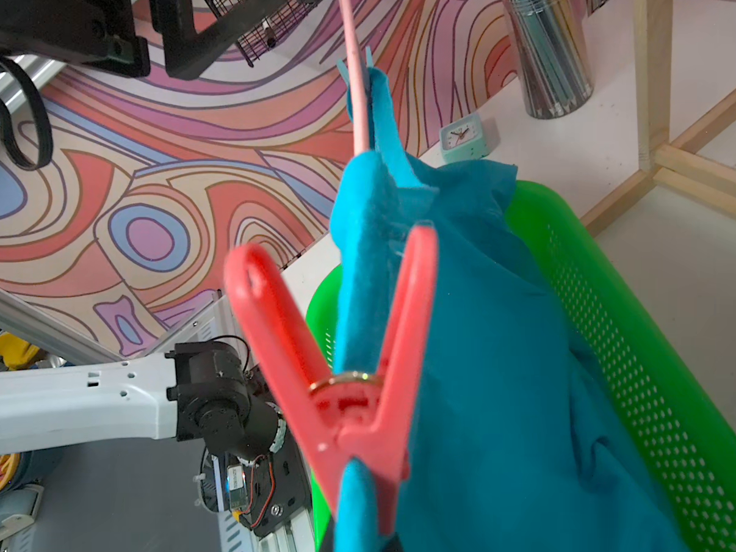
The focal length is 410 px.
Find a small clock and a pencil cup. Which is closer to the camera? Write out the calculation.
Small clock: at (464, 141), depth ≈ 57.0 cm
Pencil cup: at (545, 3), depth ≈ 44.6 cm
Comparison: 44.6 < 57.0
Closer: pencil cup
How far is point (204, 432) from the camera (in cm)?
39.6
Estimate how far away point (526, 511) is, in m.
0.231
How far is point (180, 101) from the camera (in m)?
0.540
